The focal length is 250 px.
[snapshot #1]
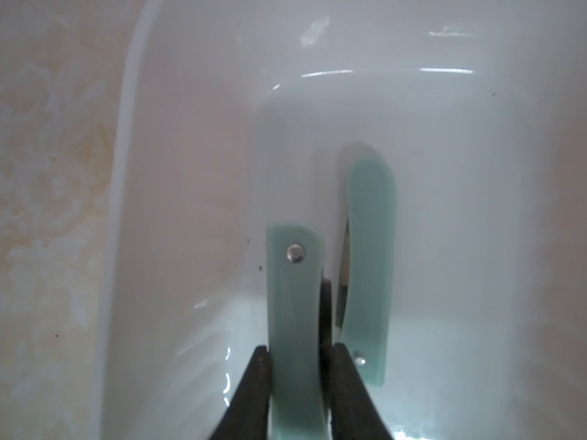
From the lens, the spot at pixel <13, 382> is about 17.7 cm away.
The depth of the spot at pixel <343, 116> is 12.0 cm.
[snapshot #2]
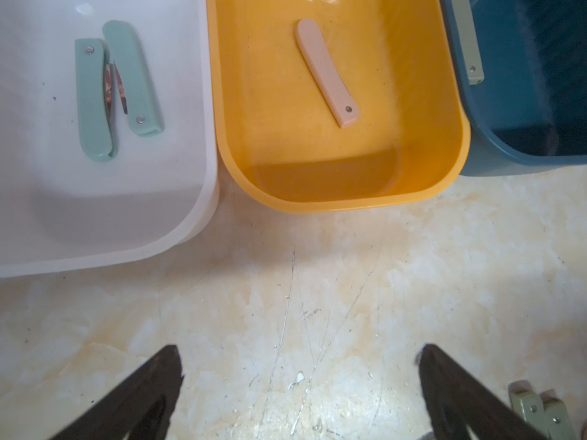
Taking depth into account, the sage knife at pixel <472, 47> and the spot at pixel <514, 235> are 17.3 cm apart.
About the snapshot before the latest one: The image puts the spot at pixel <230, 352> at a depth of 13.4 cm.
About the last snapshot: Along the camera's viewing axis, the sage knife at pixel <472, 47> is 23.6 cm out.
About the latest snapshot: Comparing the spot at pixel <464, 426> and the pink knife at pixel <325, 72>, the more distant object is the pink knife at pixel <325, 72>.
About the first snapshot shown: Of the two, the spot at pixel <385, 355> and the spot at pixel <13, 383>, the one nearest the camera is the spot at pixel <385, 355>.
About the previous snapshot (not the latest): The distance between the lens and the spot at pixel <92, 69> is 16.3 cm.
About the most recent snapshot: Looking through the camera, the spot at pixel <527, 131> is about 23.9 cm away.
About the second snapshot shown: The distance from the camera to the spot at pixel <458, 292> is 21.5 cm.
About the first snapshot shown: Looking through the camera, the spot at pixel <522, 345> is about 10.3 cm away.
